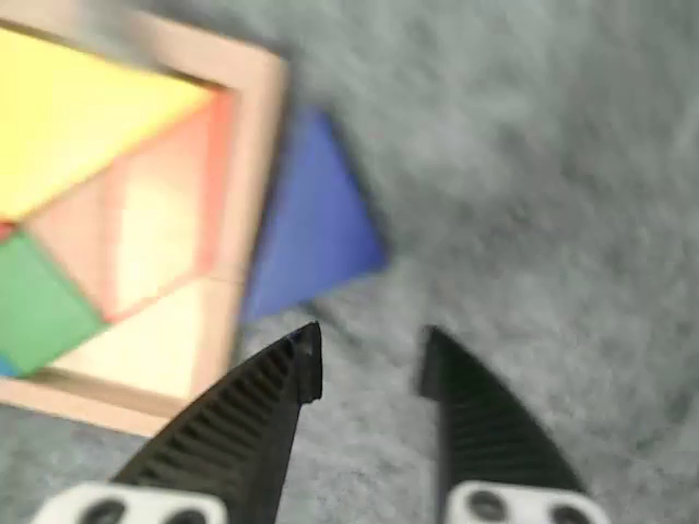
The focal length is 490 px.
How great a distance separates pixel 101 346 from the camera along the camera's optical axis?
153mm

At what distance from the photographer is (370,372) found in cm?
15.7

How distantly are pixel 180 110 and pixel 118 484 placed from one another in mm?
85

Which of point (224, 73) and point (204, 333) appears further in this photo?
point (204, 333)

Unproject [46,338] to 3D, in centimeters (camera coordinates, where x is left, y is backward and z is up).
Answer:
(9.0, -14.2, -2.2)

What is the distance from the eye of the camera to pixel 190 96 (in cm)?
12.1

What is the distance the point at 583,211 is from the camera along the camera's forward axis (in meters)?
0.140

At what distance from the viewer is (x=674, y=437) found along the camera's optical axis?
0.163 meters

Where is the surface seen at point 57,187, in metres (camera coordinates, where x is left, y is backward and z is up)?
(0.079, -0.129, 0.020)

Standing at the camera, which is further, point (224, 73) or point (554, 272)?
point (554, 272)

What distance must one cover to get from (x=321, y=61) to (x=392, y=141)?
27 mm

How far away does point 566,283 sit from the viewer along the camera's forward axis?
5.80 inches

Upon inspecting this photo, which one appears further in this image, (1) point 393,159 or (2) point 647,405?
(2) point 647,405

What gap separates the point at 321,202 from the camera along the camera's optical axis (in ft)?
0.441

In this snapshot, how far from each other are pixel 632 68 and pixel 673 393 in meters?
0.102

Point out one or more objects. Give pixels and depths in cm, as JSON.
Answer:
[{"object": "dark blue triangle", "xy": [311, 229], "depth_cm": 13.7}]

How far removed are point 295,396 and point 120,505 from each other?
0.144 ft

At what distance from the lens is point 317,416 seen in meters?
0.163
